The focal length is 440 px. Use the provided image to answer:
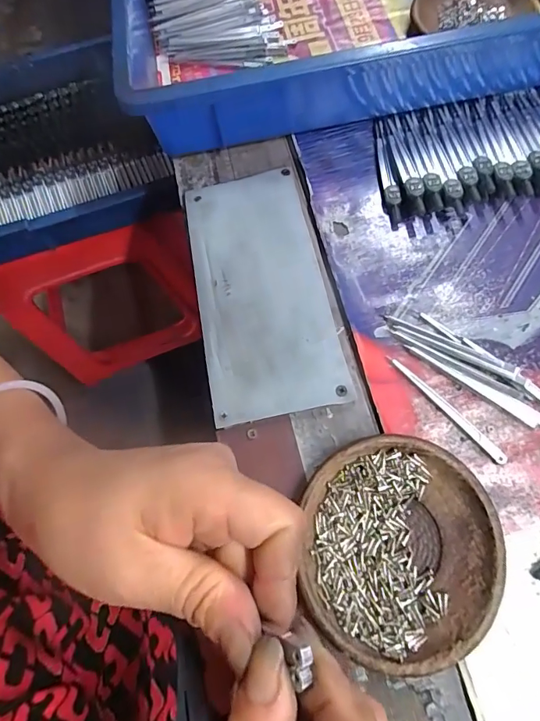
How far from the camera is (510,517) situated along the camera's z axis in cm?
27.3

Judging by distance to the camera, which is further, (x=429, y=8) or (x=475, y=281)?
(x=429, y=8)

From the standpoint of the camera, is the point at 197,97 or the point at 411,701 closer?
the point at 411,701

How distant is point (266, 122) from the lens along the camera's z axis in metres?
0.341

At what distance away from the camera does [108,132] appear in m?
0.559

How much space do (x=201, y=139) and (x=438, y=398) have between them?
0.910 ft

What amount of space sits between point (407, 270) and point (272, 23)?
11.79 inches

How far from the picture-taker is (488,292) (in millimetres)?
313

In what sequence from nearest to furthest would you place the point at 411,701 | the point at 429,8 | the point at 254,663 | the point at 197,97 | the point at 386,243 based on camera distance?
the point at 254,663 → the point at 411,701 → the point at 197,97 → the point at 386,243 → the point at 429,8

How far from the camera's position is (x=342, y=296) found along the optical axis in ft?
1.057

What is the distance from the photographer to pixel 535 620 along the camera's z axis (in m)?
0.259

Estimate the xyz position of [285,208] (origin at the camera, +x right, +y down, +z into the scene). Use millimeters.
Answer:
(13, -127, 342)

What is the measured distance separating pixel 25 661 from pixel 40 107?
589 mm

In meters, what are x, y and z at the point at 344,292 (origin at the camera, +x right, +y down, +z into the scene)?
(0.057, -0.055, 0.323)

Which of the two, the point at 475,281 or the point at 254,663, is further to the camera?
the point at 475,281

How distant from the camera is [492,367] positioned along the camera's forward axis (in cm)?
28.6

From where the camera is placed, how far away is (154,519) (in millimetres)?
174

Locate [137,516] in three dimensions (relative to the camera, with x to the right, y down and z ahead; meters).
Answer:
(-0.049, 0.055, 0.173)

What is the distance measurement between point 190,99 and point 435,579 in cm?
34.8

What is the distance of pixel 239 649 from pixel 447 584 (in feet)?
0.484

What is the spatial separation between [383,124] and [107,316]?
86.8cm

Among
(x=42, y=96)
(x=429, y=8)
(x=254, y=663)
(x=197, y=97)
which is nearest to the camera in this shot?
(x=254, y=663)

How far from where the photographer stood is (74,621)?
0.926ft
